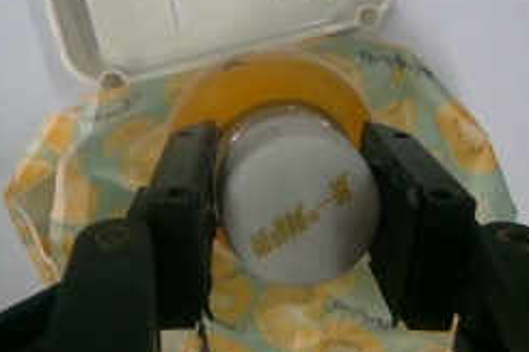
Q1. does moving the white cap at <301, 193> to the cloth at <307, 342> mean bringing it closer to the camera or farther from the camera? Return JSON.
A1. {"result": "farther"}

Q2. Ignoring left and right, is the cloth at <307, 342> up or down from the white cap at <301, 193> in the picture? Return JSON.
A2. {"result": "down"}

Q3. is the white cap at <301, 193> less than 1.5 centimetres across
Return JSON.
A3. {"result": false}

